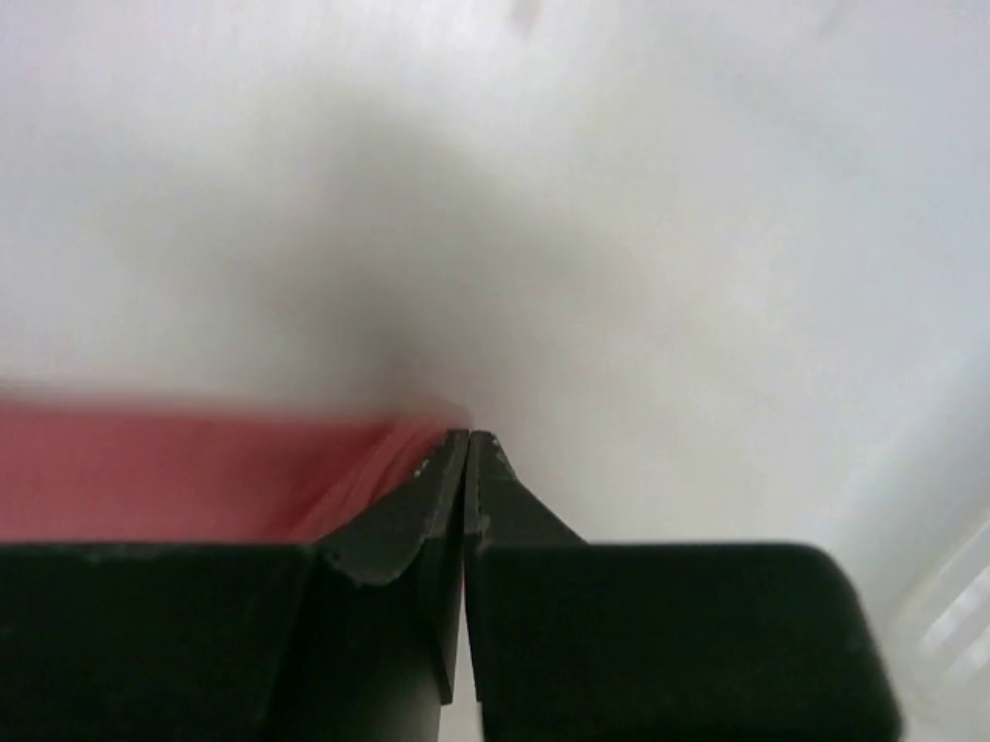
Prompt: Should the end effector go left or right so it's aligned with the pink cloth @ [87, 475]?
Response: left

